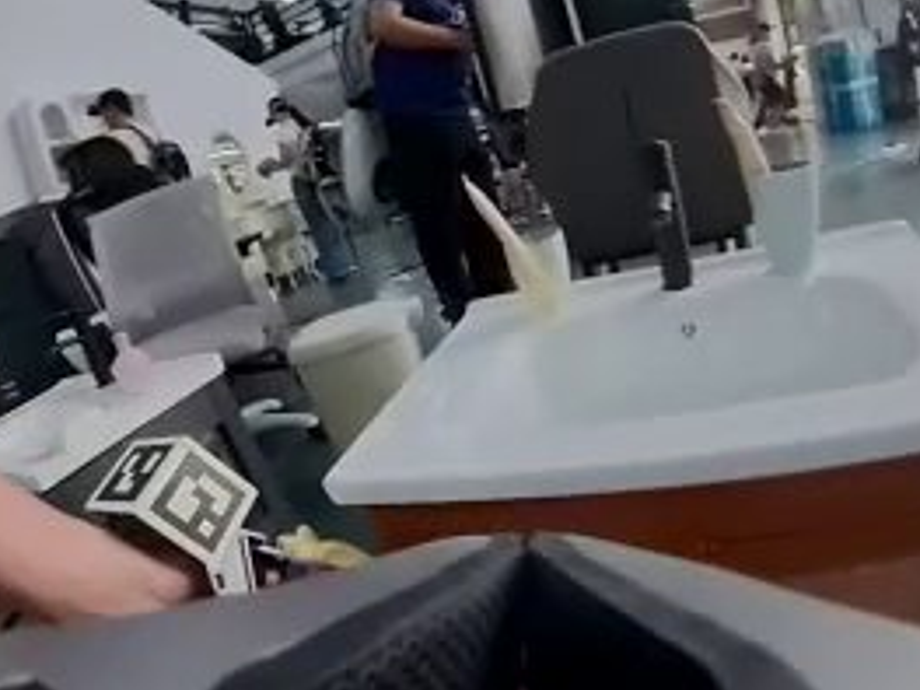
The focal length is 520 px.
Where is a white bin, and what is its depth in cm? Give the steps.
Location: (355, 362)
Endpoints: (311, 395), (417, 340)
Span in the image = √((417 − 311)² + (395 − 340)²) = 119 px
Actual span ≈ 27.4 cm
Distance from the camera = focal length × actual span ÷ span in the image = 520 × 27.4 ÷ 119 = 119.7 cm
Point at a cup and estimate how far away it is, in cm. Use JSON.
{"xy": [781, 194], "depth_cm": 54.6}
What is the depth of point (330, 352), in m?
1.10
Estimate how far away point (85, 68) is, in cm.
285.2
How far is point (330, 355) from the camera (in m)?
1.10
